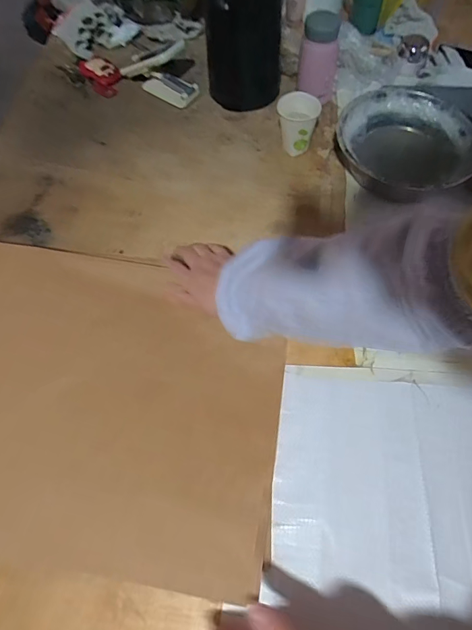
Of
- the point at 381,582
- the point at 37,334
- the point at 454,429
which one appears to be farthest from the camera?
the point at 37,334

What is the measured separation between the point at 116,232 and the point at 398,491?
1.804ft

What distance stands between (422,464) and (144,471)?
32.9 cm

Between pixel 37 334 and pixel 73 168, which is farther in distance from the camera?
pixel 73 168

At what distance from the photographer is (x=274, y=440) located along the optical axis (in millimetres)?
471

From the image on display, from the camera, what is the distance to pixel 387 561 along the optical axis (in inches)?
17.48

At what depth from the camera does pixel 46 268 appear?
58.6cm

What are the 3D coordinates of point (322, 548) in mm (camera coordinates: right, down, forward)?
(97, 259, 452)

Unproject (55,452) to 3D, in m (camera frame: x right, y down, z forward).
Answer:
(-0.209, 0.160, 0.479)

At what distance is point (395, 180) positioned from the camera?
2.042ft

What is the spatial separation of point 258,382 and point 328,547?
7.73 inches

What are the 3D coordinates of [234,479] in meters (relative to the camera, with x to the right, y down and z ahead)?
(-0.001, 0.178, 0.442)

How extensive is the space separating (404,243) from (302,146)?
0.44 m

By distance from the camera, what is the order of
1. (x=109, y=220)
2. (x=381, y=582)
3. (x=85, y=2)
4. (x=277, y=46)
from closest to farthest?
1. (x=381, y=582)
2. (x=109, y=220)
3. (x=277, y=46)
4. (x=85, y=2)

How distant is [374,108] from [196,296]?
48.9cm

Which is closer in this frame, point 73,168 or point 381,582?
point 381,582

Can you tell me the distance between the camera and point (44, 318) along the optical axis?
0.56 m

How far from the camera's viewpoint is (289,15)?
86.9cm

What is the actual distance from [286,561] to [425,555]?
155mm

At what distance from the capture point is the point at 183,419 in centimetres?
47.9

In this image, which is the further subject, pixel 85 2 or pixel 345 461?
pixel 85 2

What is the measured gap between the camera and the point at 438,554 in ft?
1.46

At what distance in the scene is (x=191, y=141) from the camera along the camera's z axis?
0.75 metres
